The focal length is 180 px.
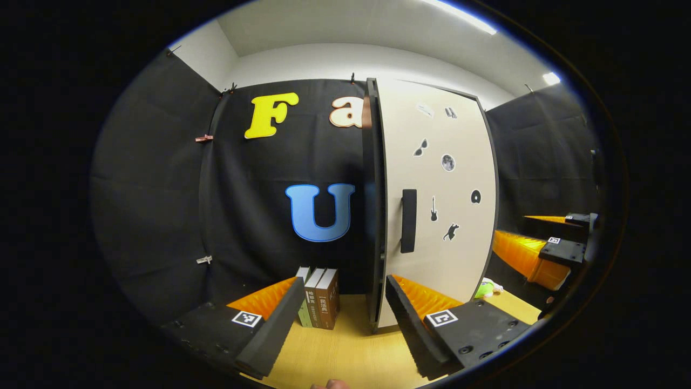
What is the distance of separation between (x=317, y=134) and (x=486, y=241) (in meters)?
0.874

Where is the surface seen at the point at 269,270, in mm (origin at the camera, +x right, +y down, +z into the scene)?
(-391, 430, 757)

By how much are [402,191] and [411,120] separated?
0.201 meters

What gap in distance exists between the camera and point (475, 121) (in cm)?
36.3

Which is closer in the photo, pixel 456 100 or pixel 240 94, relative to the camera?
pixel 456 100

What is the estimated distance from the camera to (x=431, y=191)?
359 mm

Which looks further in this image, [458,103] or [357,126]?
[357,126]

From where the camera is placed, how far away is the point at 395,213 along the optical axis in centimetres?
35.8

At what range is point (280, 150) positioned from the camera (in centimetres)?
78.0

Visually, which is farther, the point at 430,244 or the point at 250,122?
the point at 250,122

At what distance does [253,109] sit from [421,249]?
3.493 ft

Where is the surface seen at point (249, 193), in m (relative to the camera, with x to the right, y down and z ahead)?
(-0.465, -0.022, 0.754)

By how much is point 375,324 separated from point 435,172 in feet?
1.781

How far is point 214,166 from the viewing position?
0.700 meters

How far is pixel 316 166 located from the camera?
798 millimetres

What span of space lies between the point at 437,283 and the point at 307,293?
0.393 meters

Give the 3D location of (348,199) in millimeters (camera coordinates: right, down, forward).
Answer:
(17, 8, 811)

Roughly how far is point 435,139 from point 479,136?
18.2cm

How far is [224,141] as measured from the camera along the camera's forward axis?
712 mm

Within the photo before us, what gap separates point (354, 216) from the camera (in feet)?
2.680

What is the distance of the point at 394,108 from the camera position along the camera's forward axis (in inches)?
14.04
